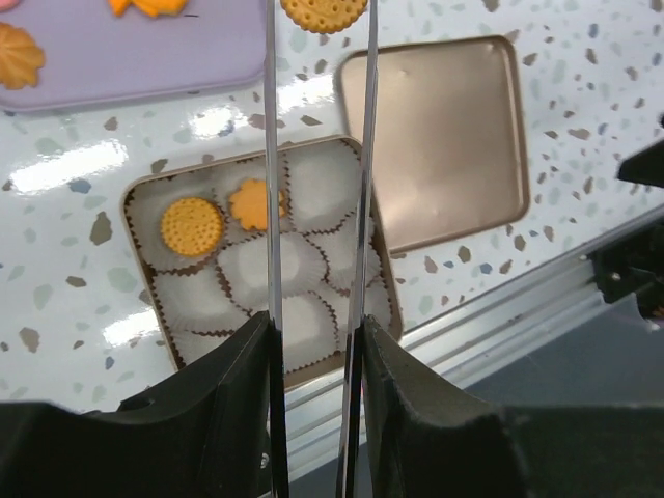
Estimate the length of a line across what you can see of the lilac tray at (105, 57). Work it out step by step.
Real span ≈ 15.7 cm
Edges: (46, 55), (264, 55)
Span in pixels = 264 - 46 = 218 px
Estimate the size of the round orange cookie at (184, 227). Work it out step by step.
Real span ≈ 4.8 cm
Edges: (161, 227), (222, 227)
Span in pixels = 222 - 161 = 61 px
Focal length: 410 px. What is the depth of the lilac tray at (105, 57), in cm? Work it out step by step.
Depth = focal length · real span / span in pixels = 410 · 15.7 / 218 = 29.5 cm
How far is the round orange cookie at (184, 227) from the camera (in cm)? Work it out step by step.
Depth = focal length · real span / span in pixels = 410 · 4.8 / 61 = 32.3 cm
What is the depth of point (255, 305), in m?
0.34
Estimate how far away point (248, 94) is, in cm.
33.6
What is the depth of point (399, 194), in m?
0.39
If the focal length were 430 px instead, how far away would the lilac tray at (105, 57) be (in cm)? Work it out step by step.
Depth = focal length · real span / span in pixels = 430 · 15.7 / 218 = 31.0 cm
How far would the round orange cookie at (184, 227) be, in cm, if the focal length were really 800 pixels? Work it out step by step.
Depth = focal length · real span / span in pixels = 800 · 4.8 / 61 = 63.0 cm
